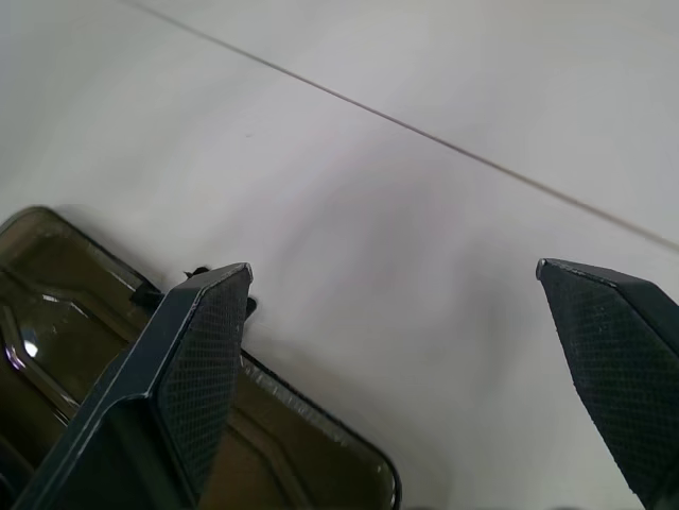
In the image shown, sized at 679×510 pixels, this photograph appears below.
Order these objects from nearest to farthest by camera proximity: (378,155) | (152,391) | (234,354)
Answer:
(152,391) < (234,354) < (378,155)

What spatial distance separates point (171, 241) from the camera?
0.634 ft

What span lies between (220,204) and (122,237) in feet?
0.158

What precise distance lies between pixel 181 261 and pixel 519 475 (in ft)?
0.498

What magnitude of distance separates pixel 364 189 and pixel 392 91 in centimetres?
6.9

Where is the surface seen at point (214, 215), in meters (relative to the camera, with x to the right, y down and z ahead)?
(-0.056, -0.019, 0.198)

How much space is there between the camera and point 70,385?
6.41 inches

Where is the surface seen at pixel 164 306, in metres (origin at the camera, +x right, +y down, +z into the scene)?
(-0.029, 0.009, 0.073)

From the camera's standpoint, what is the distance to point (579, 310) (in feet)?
0.280

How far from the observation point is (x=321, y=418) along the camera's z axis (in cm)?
14.1

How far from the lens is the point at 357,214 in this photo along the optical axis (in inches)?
7.56

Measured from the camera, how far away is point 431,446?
0.436ft

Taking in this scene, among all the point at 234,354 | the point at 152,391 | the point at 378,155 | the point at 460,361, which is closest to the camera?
the point at 152,391

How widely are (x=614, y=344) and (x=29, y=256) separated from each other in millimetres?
228

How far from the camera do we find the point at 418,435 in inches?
5.34

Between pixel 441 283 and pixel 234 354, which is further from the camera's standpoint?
pixel 441 283

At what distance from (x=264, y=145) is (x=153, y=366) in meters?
0.174

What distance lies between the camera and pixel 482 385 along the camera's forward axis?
13.9cm

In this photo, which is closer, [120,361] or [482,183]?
[120,361]

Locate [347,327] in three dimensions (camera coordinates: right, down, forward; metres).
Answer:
(0.005, 0.028, 0.162)

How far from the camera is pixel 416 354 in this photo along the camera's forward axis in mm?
152

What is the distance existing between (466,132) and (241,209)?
120 millimetres

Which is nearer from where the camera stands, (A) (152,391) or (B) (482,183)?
(A) (152,391)
